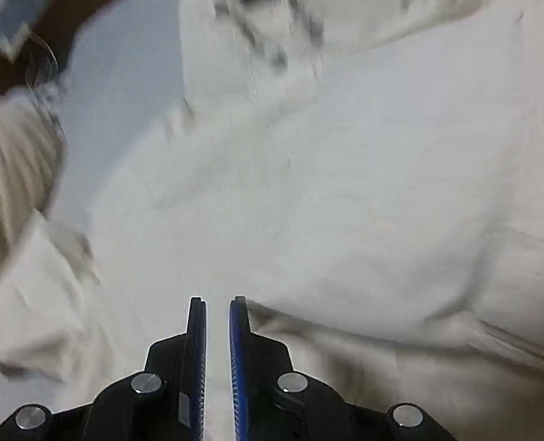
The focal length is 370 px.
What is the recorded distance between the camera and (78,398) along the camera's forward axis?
0.908 feet

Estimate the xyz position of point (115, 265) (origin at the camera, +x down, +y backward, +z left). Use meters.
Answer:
(0.045, -0.342, 0.152)

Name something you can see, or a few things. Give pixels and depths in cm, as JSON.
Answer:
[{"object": "coat", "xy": [401, 187], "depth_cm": 20.1}]

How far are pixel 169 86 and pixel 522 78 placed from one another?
42.5cm

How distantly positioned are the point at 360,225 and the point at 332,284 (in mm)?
37

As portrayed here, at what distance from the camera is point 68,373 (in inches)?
11.94

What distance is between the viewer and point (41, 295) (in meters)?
0.344

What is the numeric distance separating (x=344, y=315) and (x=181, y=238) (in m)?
0.160

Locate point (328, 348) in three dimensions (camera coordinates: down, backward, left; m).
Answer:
(0.070, -0.197, -0.032)

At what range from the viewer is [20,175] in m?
0.623

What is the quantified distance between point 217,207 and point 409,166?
0.153 meters

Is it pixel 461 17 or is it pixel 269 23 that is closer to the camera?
pixel 461 17

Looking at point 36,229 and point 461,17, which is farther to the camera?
point 36,229

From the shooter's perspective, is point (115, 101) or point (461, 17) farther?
point (115, 101)

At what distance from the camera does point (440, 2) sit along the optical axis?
20.9 cm

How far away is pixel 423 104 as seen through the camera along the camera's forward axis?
0.206 metres

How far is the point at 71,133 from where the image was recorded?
2.433 feet

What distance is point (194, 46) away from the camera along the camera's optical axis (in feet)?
1.044
